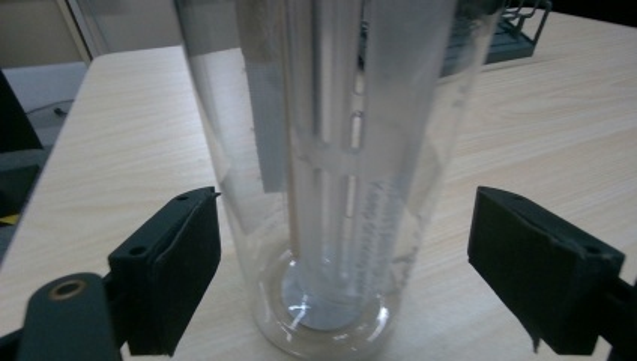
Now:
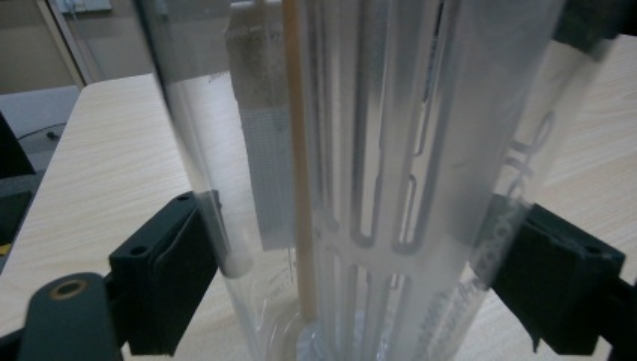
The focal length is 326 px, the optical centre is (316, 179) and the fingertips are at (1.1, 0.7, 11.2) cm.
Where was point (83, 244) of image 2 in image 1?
[95, 193]
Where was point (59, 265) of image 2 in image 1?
[75, 209]
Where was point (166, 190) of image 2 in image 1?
[171, 151]
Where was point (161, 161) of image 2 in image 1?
[167, 126]
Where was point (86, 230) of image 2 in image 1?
[98, 182]
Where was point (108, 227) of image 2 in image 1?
[119, 180]
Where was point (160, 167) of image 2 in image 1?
[166, 132]
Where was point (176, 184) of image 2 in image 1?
[181, 146]
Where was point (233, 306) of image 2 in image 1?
[234, 247]
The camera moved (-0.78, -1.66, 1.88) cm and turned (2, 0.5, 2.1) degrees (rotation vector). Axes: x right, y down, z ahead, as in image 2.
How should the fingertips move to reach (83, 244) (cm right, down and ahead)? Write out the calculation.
Match in image 1: (95, 193)
Lens distortion: small
With the camera's turn undone = (95, 193) rotated by (-2, -0.5, -2.1) degrees = (91, 213)
Parallax in y = 213 - 244 = -31 px
Pixels from centre = 213 - 179 = 34 px
Depth = (focal length * move down - pixels from centre * move ahead) / parallax = (326 * (-1.66) - 34 * 1.88) / (-31) = (-541.16 - 63.92) / (-31) = -605.08 / (-31) = 19.5 cm
Right of the camera ≈ -14.1 cm
Down from the camera ≈ 3.9 cm
From the fingertips = (right, down, depth) - fingertips = (-14.1, 3.9, 19.5) - (1.1, 0.7, 11.2) = (-15.2, 3.2, 8.3) cm
Would the fingertips close on that exact spot? no
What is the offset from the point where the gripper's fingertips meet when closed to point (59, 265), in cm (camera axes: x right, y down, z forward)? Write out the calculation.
Match in image 1: (75, 209)
Lens distortion: small
With the camera's turn undone = (75, 209) rotated by (-2, -0.5, -2.1) degrees = (71, 230)
Parallax in y = 230 - 265 = -35 px
Pixels from centre = 230 - 179 = 51 px
Depth = (focal length * move down - pixels from centre * move ahead) / parallax = (326 * (-1.66) - 51 * 1.88) / (-35) = (-541.16 - 95.88) / (-35) = -637.04 / (-35) = 18.2 cm
Right of the camera ≈ -14.5 cm
Down from the camera ≈ 4.8 cm
From the fingertips = (right, down, depth) - fingertips = (-14.5, 4.8, 18.2) - (1.1, 0.7, 11.2) = (-15.6, 4.1, 7.0) cm
Would the fingertips close on that exact spot? no
